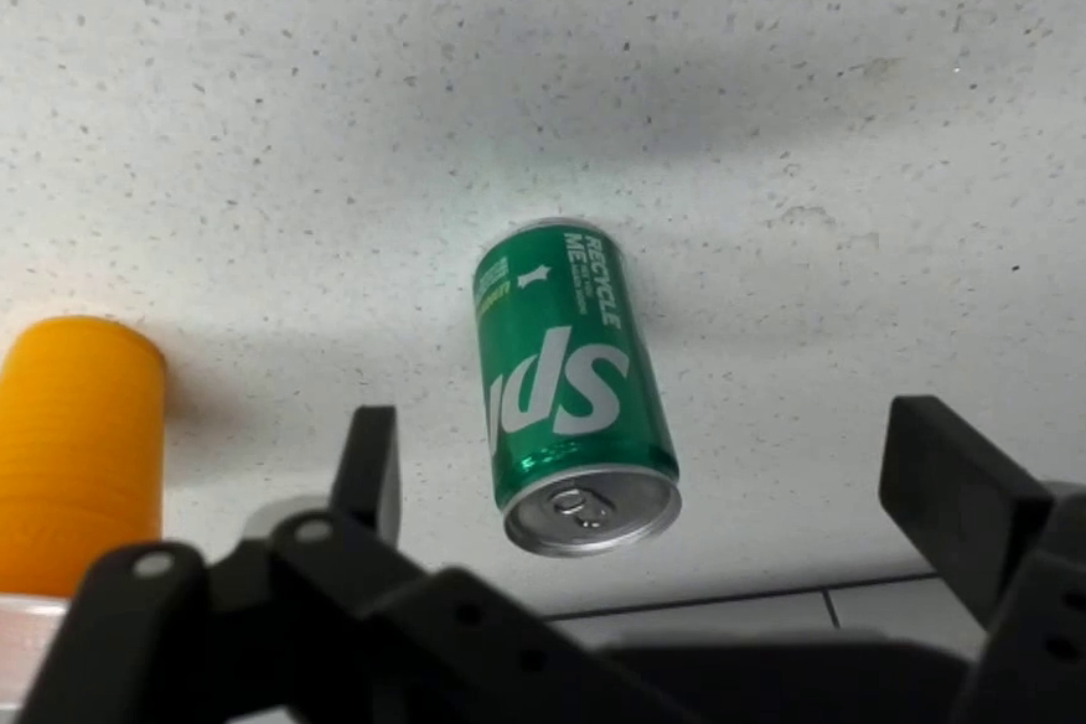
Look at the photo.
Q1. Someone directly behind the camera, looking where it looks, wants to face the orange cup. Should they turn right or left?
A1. left

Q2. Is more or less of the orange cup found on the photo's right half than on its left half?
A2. less

